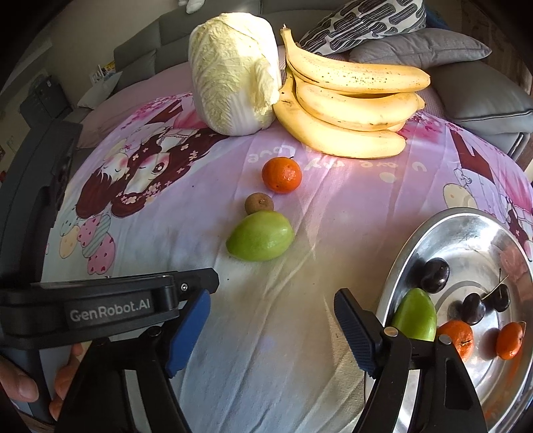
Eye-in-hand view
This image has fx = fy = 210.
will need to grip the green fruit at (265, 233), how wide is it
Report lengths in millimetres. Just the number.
47
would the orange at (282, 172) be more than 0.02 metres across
Yes
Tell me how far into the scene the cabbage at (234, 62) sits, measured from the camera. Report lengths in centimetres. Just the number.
14.3
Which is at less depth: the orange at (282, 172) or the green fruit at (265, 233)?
green fruit
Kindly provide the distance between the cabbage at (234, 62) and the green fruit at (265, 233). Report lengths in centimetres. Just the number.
16.9
